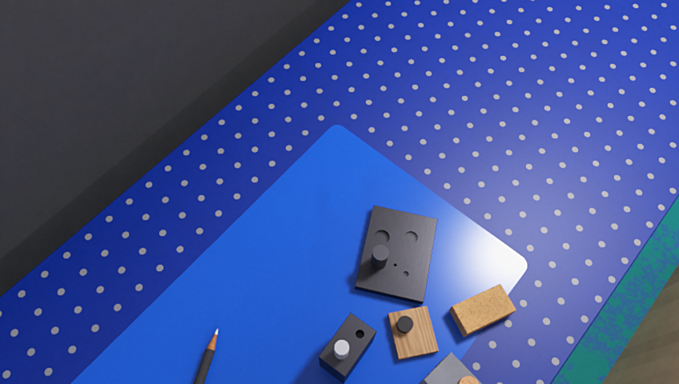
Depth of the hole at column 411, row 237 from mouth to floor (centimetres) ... 0.4
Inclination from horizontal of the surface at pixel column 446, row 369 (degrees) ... 0
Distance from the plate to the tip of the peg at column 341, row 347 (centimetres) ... 3.5
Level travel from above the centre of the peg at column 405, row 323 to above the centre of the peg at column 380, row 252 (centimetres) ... 9.9
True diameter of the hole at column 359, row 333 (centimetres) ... 1.2
